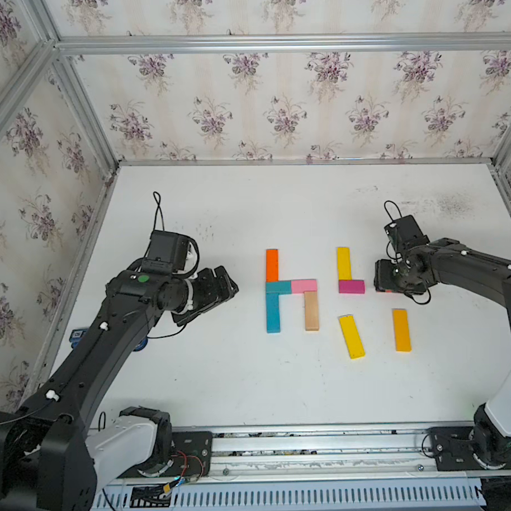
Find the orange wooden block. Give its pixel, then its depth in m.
(272, 255), 1.013 m
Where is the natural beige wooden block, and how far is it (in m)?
(311, 299), 0.939 m
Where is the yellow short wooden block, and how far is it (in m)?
(344, 257), 1.012 m
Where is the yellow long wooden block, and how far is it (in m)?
(355, 349), 0.874 m
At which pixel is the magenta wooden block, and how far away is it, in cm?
(344, 286), 96.1 cm
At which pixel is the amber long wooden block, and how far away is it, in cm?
(403, 335), 88.9 cm
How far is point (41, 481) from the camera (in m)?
0.386
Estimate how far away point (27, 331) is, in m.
0.874
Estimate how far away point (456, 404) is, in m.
0.822
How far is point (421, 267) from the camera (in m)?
0.713
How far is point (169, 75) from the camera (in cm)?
105.0
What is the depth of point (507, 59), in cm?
102.9
